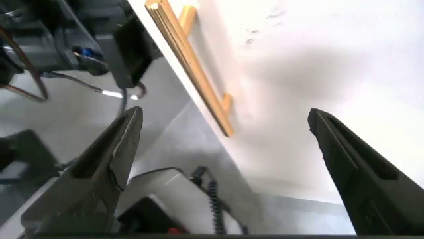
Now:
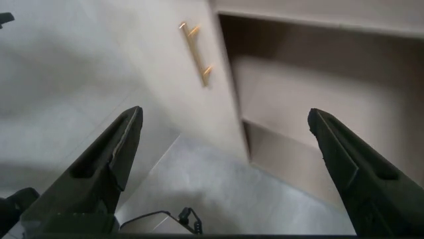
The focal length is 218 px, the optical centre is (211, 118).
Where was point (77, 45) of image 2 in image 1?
out of view
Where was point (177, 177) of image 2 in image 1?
[194, 136]
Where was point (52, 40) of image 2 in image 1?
out of view
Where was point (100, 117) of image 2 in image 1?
hidden
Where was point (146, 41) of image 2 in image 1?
out of view
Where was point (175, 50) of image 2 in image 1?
out of view
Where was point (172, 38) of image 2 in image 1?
out of view
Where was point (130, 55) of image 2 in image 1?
out of view
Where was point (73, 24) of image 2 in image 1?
out of view
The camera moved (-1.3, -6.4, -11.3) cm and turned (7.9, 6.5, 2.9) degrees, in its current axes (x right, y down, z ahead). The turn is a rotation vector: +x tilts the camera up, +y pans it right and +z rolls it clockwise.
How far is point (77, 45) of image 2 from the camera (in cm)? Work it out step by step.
In image 1: out of view, so can't triangulate
Depth ≈ 58.0 cm
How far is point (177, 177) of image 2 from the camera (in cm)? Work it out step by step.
In image 1: (194, 136)
Lens distortion: small
Without the rotation = (194, 136) rotated by (-7.9, -6.5, -2.9) degrees = (170, 169)
Disparity in y = 169 - 177 = -8 px, too small to triangulate
Depth ≈ 100.0 cm
